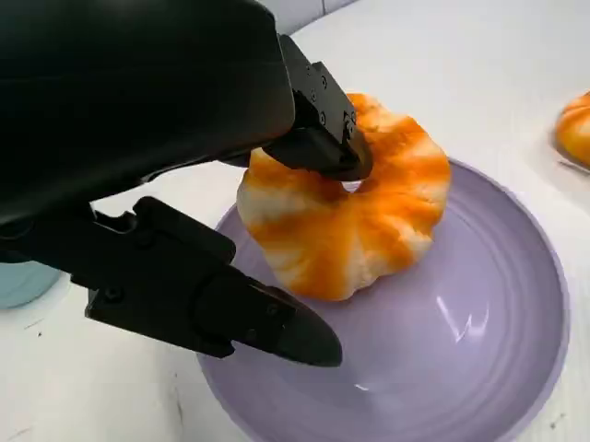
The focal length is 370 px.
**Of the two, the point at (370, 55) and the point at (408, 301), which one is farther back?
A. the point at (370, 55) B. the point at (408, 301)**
A

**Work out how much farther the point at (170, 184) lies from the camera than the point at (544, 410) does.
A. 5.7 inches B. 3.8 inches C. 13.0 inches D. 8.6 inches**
A

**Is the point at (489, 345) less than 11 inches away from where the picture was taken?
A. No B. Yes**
B

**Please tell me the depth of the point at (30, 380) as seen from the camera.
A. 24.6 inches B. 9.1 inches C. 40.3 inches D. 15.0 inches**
B

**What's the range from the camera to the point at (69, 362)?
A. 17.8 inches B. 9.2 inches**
B

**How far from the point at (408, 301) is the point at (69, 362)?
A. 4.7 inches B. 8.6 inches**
B

